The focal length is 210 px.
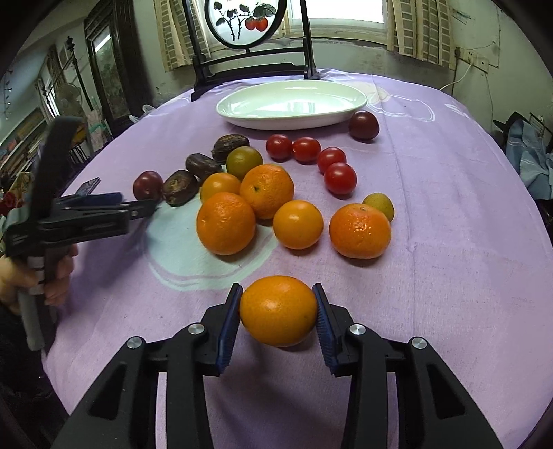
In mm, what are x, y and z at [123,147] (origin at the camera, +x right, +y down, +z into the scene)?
(-354, -202, 365)

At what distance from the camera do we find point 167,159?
283mm

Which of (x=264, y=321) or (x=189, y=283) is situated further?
(x=189, y=283)

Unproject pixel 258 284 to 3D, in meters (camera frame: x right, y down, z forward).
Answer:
(-0.010, 0.024, 0.104)

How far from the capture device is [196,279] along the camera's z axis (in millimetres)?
150

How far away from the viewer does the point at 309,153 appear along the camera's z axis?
0.212m

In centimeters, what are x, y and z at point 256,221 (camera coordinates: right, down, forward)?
(-1.7, -1.1, 17.9)

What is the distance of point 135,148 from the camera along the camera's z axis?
344 millimetres

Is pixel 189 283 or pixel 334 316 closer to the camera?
pixel 334 316

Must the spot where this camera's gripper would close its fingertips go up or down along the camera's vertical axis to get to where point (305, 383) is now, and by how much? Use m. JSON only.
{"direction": "down", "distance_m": 0.049}

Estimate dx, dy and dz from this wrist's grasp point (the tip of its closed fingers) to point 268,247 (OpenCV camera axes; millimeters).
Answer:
(-8, -27, 33)

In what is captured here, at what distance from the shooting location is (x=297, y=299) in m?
0.094

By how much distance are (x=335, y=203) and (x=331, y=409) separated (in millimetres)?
159

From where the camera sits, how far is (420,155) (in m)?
0.212

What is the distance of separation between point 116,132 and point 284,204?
2102 mm

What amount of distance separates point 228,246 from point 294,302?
68mm

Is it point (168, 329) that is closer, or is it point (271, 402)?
point (271, 402)

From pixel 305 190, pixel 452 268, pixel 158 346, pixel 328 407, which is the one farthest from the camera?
pixel 305 190

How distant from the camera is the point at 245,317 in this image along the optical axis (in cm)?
9.7

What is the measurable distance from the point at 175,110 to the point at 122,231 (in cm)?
47.1

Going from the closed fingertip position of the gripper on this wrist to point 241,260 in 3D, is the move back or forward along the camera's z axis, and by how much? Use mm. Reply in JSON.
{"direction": "forward", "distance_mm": 29}

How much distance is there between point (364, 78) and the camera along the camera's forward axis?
1.395ft

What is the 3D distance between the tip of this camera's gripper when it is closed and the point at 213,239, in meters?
0.057

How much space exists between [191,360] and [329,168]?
177 mm

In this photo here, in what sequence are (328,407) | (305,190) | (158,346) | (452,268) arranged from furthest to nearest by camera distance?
(305,190)
(452,268)
(328,407)
(158,346)

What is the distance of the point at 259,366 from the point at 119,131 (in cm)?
211.2

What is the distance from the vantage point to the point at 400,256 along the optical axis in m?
0.140
